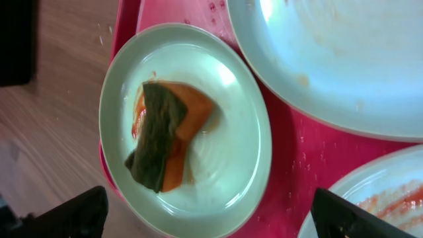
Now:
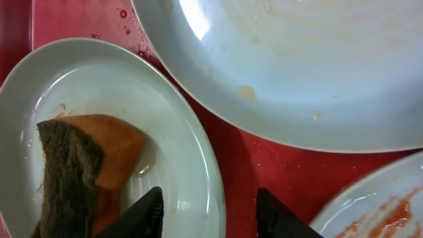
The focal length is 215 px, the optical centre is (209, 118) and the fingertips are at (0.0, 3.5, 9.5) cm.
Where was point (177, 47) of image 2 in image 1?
[252, 37]
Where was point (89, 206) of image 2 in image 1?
[167, 148]
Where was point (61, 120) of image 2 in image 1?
[159, 82]
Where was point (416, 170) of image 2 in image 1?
out of view
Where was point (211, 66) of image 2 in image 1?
[277, 56]
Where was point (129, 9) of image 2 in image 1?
[217, 3]
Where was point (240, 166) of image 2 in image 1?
[286, 137]
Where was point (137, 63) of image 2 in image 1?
[217, 46]
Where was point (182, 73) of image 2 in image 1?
[254, 58]
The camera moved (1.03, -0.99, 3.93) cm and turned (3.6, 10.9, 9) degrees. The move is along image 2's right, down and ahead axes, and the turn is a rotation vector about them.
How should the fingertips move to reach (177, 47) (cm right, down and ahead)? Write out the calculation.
In image 1: (252, 37)
Lens distortion: small
With the camera's turn undone = (252, 37) rotated by (-3.6, -10.9, -9) degrees = (199, 51)
Disparity in x = 199 − 177 = 22 px
Pixels from centre = 199 − 209 = -10 px
Depth = (focal length × move right − pixels from centre × move ahead) / disparity = (215 × 1.03 − (-10) × 3.93) / 22 = (221.45 − (-39.3)) / 22 = 260.75 / 22 = 11.9 cm
Right of the camera = (x − centre x) × depth / focal length = (177 − 209) × 11.9 / 215 = -1.8 cm
Down from the camera = (y − centre y) × depth / focal length = (47 − 118) × 11.9 / 215 = -3.9 cm
Offset = (right, down, depth) − fingertips = (-1.8, -3.9, 11.9) − (0.0, 3.5, 9.5) = (-1.8, -7.4, 2.4) cm
Between the fingers? no
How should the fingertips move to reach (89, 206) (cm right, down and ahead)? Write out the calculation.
In image 1: (167, 148)
Lens distortion: small
With the camera's turn undone = (167, 148) rotated by (-3.6, -10.9, -9) degrees = (129, 174)
Disparity in x = 129 − 89 = 40 px
Pixels from centre = 129 − 209 = -80 px
Depth = (focal length × move right − pixels from centre × move ahead) / disparity = (215 × 1.03 − (-80) × 3.93) / 40 = (221.45 − (-314.4)) / 40 = 535.85 / 40 = 13.4 cm
Right of the camera ≈ -7.6 cm
Down from the camera ≈ 5.6 cm
Offset = (right, down, depth) − fingertips = (-7.6, 5.6, 13.4) − (0.0, 3.5, 9.5) = (-7.6, 2.1, 3.9) cm
Between the fingers? no
